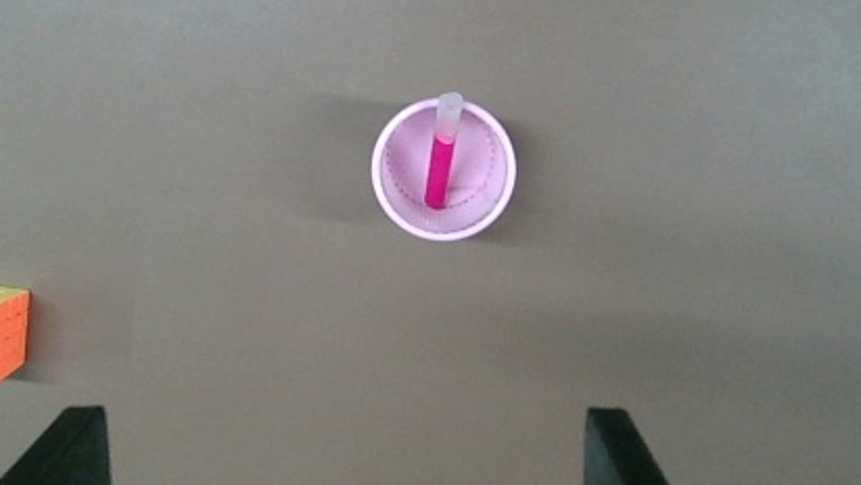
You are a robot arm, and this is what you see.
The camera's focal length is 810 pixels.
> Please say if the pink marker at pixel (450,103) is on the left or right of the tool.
It's right for the pink marker at pixel (450,103).
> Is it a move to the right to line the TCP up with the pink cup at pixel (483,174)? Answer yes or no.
Yes.
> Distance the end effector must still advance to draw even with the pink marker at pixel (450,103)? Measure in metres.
About 0.340 m, forward only.
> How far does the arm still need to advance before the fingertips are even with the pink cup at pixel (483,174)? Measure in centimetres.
43.6 cm or so.
